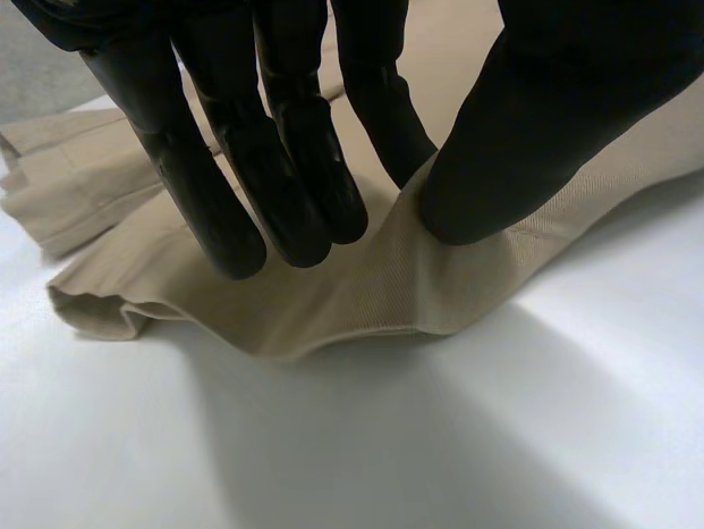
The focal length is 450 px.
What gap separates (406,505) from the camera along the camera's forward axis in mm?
178

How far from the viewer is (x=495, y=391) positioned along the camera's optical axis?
0.677 ft

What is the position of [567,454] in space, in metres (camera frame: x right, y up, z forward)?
(0.090, -0.079, 0.183)

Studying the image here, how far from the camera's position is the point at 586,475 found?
17.7 centimetres

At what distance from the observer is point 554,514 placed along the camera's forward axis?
0.553ft

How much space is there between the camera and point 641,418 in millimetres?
189

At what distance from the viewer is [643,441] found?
0.18 metres

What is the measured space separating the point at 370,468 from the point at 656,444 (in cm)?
11.9

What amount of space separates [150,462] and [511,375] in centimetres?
17.7

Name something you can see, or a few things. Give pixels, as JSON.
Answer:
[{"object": "shorts", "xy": [364, 295]}]

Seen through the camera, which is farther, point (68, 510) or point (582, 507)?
point (68, 510)

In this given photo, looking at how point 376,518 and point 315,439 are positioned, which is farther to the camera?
point 315,439

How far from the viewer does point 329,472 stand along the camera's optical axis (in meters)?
0.19

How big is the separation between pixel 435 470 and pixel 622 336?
0.11 m

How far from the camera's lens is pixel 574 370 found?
0.21m

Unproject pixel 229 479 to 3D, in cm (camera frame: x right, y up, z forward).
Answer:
(-5.5, -9.7, 19.7)
